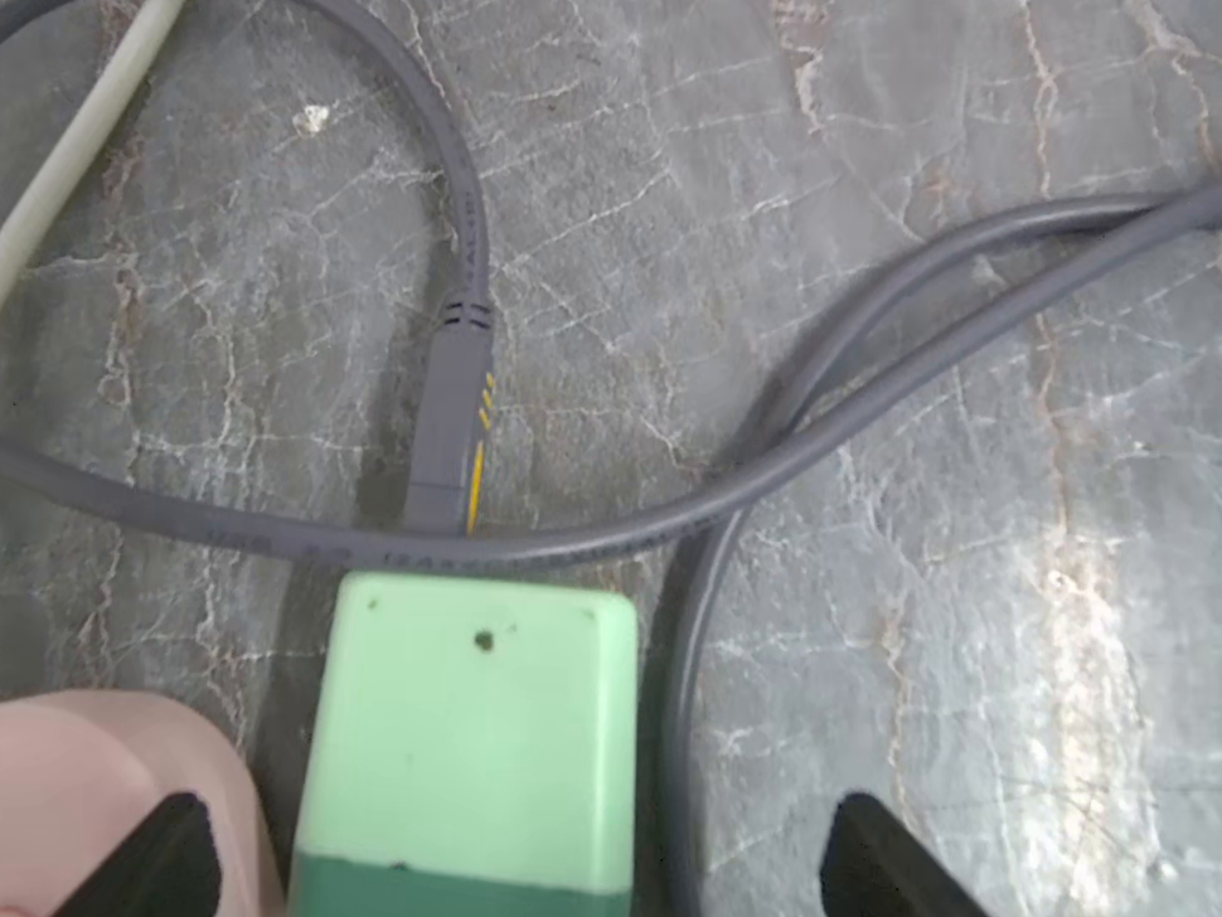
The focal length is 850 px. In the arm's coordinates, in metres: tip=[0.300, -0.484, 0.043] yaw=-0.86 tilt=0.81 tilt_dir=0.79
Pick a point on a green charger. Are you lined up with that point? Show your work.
Green charger: at (468, 738)
Spot straight below the gripper: (512, 829)
Error right in the image ≈ -0.006 m
Error up in the image ≈ 0.009 m
Image right, in the arm's axes = (cos(yaw), sin(yaw)) = (cos(-0.86), sin(-0.86)) = (0.652, -0.758)
Image up, in the arm's axes = (-sin(yaw), cos(yaw)) = (0.758, 0.652)
Move = error right × image right + error up × image up = -0.006 × (0.652, -0.758) + 0.009 × (0.758, 0.652) = (0.003, 0.010) m
Target = tip + move = (0.300, -0.484) + (0.003, 0.010) = (0.303, -0.474) m
Distance to move = √(0.003² + 0.010²) = 0.010 m
Lined up (within 0.02 m)? 0.010 < 0.02, so yes
